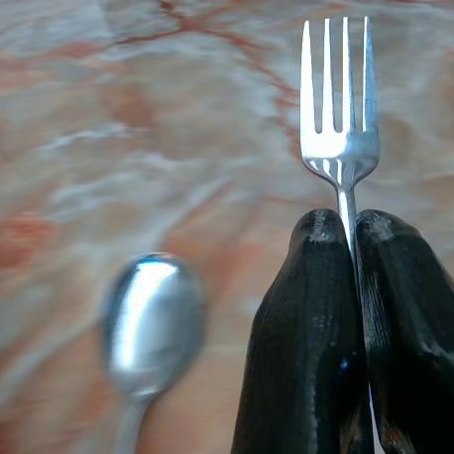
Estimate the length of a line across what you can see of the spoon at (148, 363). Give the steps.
Real size ≈ 3.0 cm
Edges: (106, 365), (191, 362)
Size in the image = √((191 − 106)² + (365 − 362)²) = 85 px
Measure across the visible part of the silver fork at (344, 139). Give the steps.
Real size ≈ 2.4 cm
Edges: (300, 139), (378, 139)
Size in the image = 378 − 300 = 78 px
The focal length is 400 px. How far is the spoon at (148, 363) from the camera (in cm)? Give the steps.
Depth = focal length × real size ÷ size in the image = 400 × 3.0 ÷ 85 = 14.1 cm
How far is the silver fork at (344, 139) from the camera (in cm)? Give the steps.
Depth = focal length × real size ÷ size in the image = 400 × 2.4 ÷ 78 = 12.3 cm
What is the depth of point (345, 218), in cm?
10.7
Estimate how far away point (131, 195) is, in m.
0.23
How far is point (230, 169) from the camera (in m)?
0.24
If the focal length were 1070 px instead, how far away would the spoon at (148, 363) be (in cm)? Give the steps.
Depth = focal length × real size ÷ size in the image = 1070 × 3.0 ÷ 85 = 37.8 cm
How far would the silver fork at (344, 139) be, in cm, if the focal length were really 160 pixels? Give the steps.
Depth = focal length × real size ÷ size in the image = 160 × 2.4 ÷ 78 = 4.9 cm
